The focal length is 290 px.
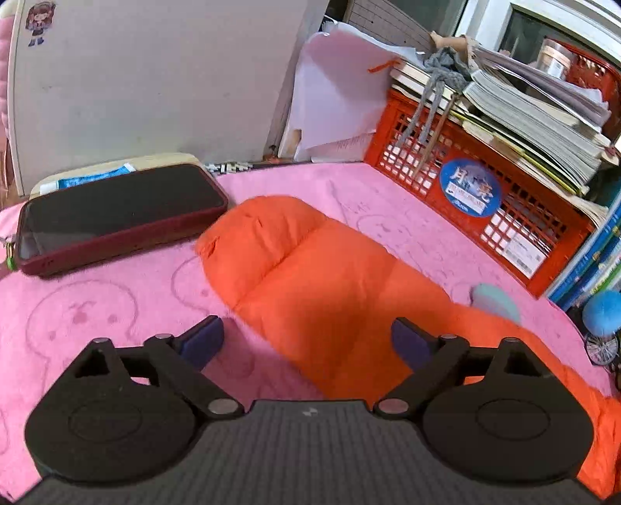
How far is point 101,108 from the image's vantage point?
0.197 metres

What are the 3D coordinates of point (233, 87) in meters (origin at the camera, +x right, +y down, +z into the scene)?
(-0.084, -0.182, 0.275)

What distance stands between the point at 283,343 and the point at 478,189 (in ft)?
1.211

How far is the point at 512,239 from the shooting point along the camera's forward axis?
338 mm

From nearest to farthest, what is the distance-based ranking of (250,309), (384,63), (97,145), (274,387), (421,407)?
(421,407) < (274,387) < (250,309) < (97,145) < (384,63)

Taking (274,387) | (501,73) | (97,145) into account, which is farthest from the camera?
(501,73)

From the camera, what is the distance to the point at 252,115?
1.031ft

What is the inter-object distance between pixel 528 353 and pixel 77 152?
355 millimetres

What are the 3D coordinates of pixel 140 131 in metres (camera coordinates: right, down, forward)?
(-0.173, -0.124, 0.242)

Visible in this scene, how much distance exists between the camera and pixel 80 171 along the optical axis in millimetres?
208

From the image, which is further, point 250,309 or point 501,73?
point 501,73

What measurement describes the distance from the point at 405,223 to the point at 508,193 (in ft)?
0.569

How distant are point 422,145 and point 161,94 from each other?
37.1 cm

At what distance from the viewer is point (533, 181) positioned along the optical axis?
294mm

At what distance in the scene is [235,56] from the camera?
24.9 centimetres

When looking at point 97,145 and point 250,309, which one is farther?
point 97,145

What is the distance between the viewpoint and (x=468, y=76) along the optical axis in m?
0.324

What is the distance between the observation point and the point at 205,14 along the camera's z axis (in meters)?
0.197

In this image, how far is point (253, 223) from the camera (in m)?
0.169

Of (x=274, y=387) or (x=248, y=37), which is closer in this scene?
(x=274, y=387)

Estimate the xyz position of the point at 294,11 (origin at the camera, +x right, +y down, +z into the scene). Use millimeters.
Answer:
(-17, -271, 241)

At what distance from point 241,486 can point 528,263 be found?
0.429m

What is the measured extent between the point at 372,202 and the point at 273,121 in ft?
0.529
